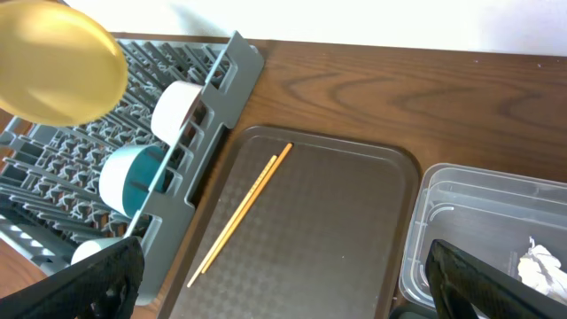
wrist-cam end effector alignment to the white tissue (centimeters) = right: 26, down: 15
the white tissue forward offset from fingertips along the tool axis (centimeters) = 14
